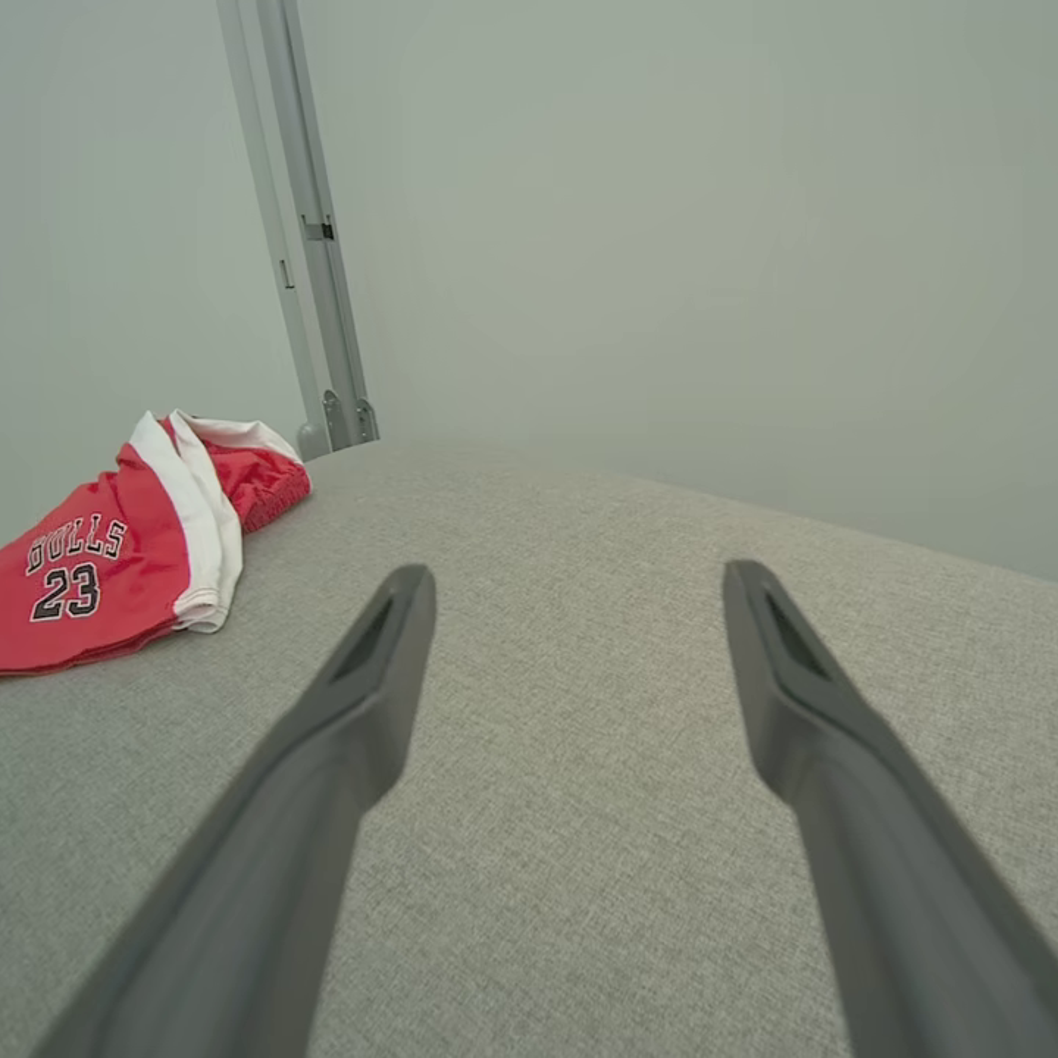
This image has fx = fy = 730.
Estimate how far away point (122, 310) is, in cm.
78.8
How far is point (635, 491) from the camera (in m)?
0.507
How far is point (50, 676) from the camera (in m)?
0.365
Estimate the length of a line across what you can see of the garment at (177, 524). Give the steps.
True size ≈ 22.9 cm
Endpoints: (1, 675), (279, 437)
Size in the image = √((279 − 1)² + (675 − 437)²) = 366 px
